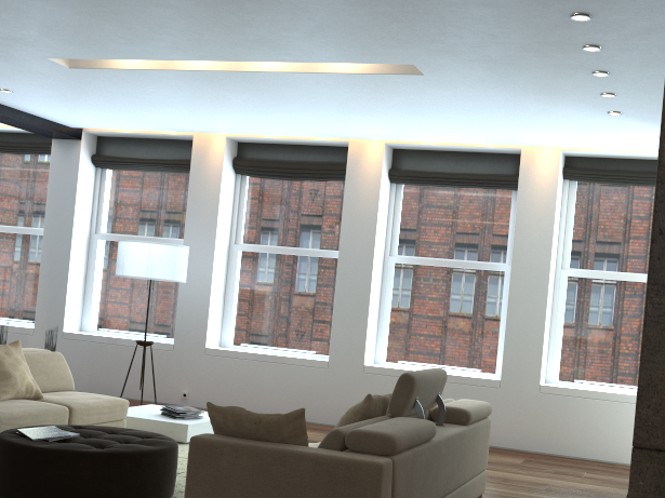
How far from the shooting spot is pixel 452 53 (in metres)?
6.30

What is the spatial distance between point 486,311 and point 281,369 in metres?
2.26

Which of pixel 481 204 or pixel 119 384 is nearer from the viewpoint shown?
pixel 481 204

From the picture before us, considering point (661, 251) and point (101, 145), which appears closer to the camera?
point (661, 251)

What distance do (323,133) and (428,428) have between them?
5.20 m

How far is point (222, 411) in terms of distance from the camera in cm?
478

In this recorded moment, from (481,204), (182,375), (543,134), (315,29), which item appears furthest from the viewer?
(182,375)

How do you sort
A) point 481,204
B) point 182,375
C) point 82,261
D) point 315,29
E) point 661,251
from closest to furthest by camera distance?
point 661,251 → point 315,29 → point 481,204 → point 182,375 → point 82,261

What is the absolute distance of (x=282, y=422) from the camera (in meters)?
4.68

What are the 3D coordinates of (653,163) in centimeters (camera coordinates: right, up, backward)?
(317, 85, -932)

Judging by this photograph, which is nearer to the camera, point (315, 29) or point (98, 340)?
point (315, 29)

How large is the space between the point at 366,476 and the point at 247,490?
0.61 meters

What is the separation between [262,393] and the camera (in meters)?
10.3

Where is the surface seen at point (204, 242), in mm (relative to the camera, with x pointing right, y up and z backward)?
(-1395, 67, -10706)

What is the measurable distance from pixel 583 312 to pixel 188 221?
4414 mm

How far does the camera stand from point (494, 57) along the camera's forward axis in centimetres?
629

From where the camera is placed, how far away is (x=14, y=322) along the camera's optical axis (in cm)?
1191

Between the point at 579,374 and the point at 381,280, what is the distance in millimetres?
2308

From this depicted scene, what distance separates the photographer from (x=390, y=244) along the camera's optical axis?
33.8 ft

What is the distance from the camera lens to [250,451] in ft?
15.1

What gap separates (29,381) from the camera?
721 centimetres

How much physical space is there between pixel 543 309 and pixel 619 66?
11.9ft

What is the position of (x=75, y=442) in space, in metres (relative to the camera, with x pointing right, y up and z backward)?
(-1.49, -1.13, -5.67)
